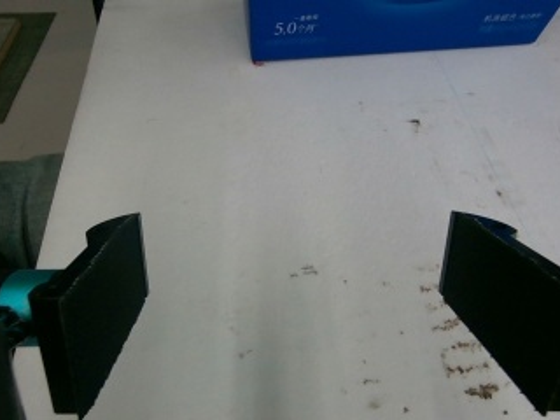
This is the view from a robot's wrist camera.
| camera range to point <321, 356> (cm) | 20.0 |
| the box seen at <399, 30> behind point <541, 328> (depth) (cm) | 24.1 |
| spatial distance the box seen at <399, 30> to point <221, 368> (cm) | 28.6 |
